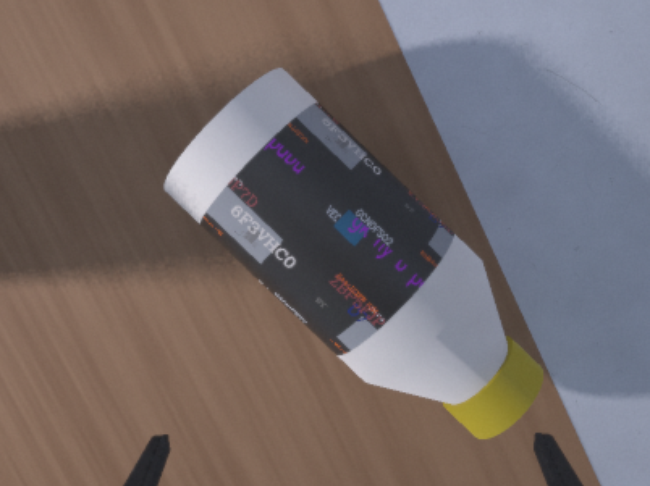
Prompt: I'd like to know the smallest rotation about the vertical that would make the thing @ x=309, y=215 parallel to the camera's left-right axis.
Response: 43 degrees

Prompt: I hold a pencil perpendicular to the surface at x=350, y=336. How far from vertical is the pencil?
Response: 27 degrees

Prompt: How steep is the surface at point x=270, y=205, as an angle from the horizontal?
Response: 2 degrees

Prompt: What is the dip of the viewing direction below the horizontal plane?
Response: 73 degrees

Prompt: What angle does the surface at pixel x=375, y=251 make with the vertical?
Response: 64 degrees

